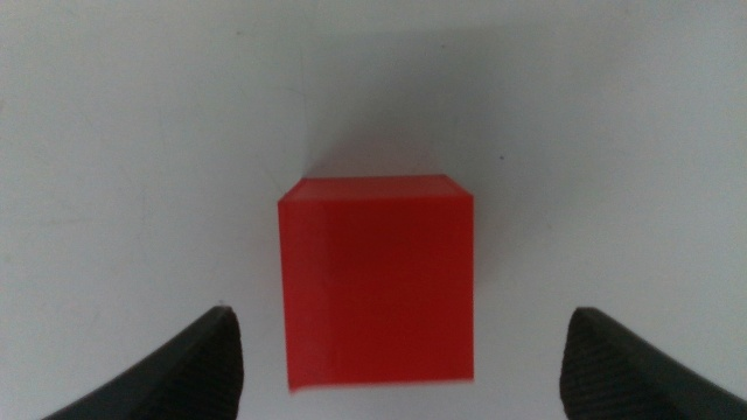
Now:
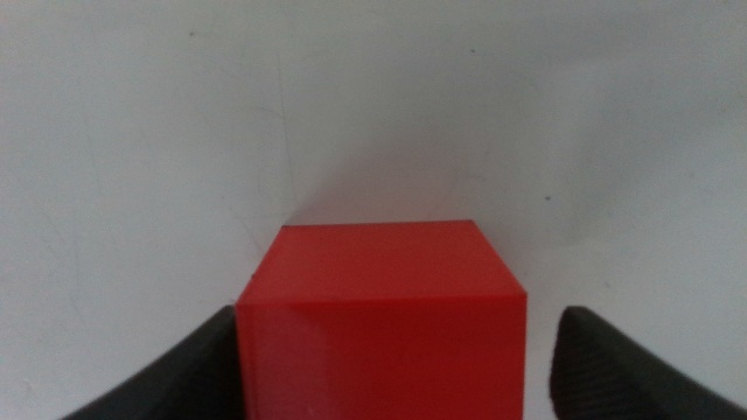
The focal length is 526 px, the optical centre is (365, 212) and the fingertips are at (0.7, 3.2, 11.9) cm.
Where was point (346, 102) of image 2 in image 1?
[350, 84]
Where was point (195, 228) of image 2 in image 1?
[235, 179]
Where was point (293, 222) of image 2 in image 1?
[310, 175]
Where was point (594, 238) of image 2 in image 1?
[538, 189]
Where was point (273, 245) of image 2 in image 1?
[295, 186]
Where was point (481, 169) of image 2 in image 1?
[451, 136]
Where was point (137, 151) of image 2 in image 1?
[194, 119]
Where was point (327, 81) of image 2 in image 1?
[336, 68]
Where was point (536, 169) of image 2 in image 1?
[492, 136]
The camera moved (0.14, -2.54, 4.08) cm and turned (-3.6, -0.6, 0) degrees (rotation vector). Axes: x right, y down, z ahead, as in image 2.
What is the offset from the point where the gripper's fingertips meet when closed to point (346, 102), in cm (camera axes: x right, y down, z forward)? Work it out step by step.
Same point in image 1: (350, 84)
Lens distortion: small
Corrected for the turn = (350, 84) rotated by (3.6, 0.6, 0) degrees = (355, 48)
Disparity in y = 48 - 102 = -54 px
Pixels from centre = 48 - 212 = -164 px
Depth = (focal length × move down - pixels from centre × move ahead) / disparity = (526 × (-2.54) - (-164) × 4.08) / (-54) = (-1336.04 - (-669.12)) / (-54) = -666.92 / (-54) = 12.4 cm
Right of the camera = (x - centre x) × depth / focal length = (346 - 365) × 12.4 / 526 = -0.4 cm
Down from the camera = (y - centre y) × depth / focal length = (102 - 212) × 12.4 / 526 = -2.6 cm
From the fingertips = (right, down, depth) - fingertips = (-0.4, -2.6, 12.4) - (0.7, 3.2, 11.9) = (-1.1, -5.8, 0.5) cm
Would closing now pinch that exact spot? no
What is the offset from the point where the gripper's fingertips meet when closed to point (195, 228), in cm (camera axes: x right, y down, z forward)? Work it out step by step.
Same point in image 1: (235, 179)
Lens distortion: small
Corrected for the turn = (235, 179) rotated by (3.6, 0.6, 0) degrees = (240, 146)
Disparity in y = 146 - 228 = -82 px
Pixels from centre = 146 - 212 = -66 px
Depth = (focal length × move down - pixels from centre × move ahead) / disparity = (526 × (-2.54) - (-66) × 4.08) / (-82) = (-1336.04 - (-269.28)) / (-82) = -1066.76 / (-82) = 13.0 cm
Right of the camera = (x - centre x) × depth / focal length = (195 - 365) × 13.0 / 526 = -4.2 cm
Down from the camera = (y - centre y) × depth / focal length = (228 - 212) × 13.0 / 526 = 0.4 cm
From the fingertips = (right, down, depth) - fingertips = (-4.2, 0.4, 13.0) - (0.7, 3.2, 11.9) = (-4.9, -2.8, 1.1) cm
Would closing now pinch that exact spot? no
